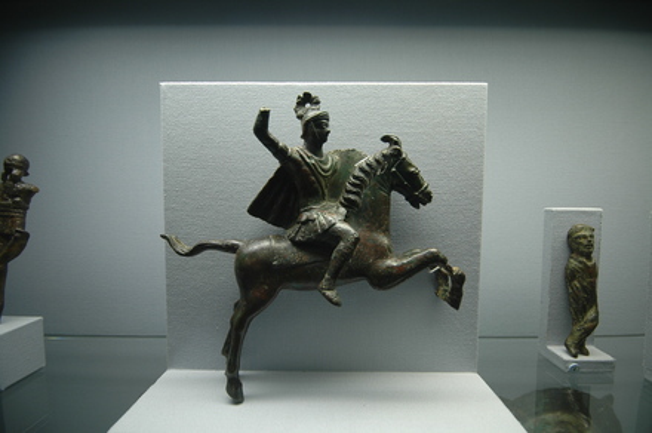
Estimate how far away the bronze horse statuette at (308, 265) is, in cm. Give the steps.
Opposite edges: (226, 379), (464, 274)
Actual size ≈ 21.9 cm
Size in pixels = √((464 - 226)² + (379 - 274)²) = 260 px
Focal length ≈ 270 px
Depth = focal length × actual size / size in pixels = 270 × 21.9 / 260 = 22.7 cm
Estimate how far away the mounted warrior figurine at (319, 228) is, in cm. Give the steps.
Opposite edges: (168, 246), (401, 144)
Actual size ≈ 21.4 cm
Size in pixels = √((401 - 168)² + (246 - 144)²) = 254 px
Depth = focal length × actual size / size in pixels = 270 × 21.4 / 254 = 22.7 cm
